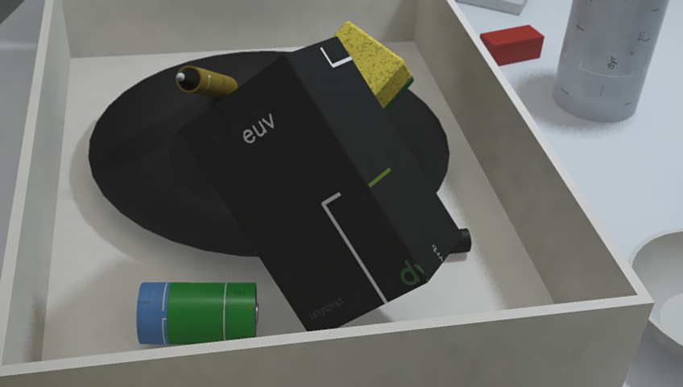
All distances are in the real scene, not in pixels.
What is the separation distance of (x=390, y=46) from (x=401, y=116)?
5.08 inches

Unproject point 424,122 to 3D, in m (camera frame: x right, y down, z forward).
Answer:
(0.060, -0.052, 0.629)

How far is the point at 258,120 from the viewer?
423 mm

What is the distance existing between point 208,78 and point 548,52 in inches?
12.97

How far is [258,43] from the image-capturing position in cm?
72.7

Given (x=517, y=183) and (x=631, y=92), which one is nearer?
(x=517, y=183)

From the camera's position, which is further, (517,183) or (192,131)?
(517,183)

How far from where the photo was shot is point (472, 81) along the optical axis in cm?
61.5

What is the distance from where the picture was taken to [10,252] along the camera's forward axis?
413 millimetres

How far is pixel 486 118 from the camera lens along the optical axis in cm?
59.4

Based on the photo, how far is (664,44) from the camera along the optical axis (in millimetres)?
779

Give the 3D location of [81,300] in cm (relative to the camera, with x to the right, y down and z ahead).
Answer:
(-14.7, 6.0, 49.0)

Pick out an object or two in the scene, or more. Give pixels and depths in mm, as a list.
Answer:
- battery (196, 312): 448 mm
- block (513, 44): 725 mm

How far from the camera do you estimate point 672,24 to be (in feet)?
2.665

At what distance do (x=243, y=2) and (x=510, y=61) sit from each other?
0.229 meters

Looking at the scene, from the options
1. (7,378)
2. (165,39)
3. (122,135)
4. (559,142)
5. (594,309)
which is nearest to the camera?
(7,378)

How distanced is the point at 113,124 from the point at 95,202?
7.2 cm

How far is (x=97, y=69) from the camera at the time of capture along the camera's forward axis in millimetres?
690
